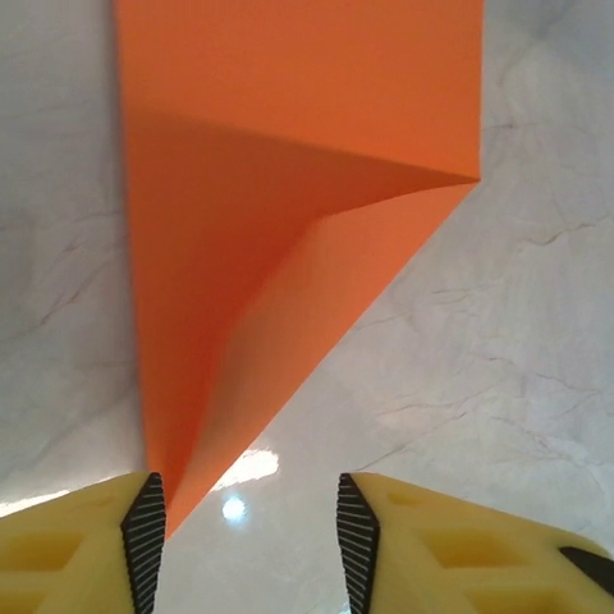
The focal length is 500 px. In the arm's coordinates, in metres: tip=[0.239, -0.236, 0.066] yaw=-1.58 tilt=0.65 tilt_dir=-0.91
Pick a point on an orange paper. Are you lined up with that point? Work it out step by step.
Orange paper: pixel (302, 133)
Going straight down, the gripper lands at: (154, 428)
Gap right in the image ≈ 0.046 m
Gap up in the image ≈ 0.083 m
Image right, in the arm's axes = (cos(yaw), sin(yaw)) = (cos(-1.58), sin(-1.58)) = (-0.009, -1.000)
Image up, in the arm's axes = (-sin(yaw), cos(yaw)) = (1.000, -0.009)
Move = gap right * image right + gap up * image up = 0.046 * (-0.009, -1.000) + 0.083 * (1.000, -0.009) = (0.083, -0.047) m
New position = tip + move = (0.239, -0.236) + (0.083, -0.047) = (0.322, -0.283) m
Distance to move = sqrt(0.083^2 + (-0.047)^2) = 0.095 m
Lined up (within 0.02 m)? 0.095 >= 0.02, so no
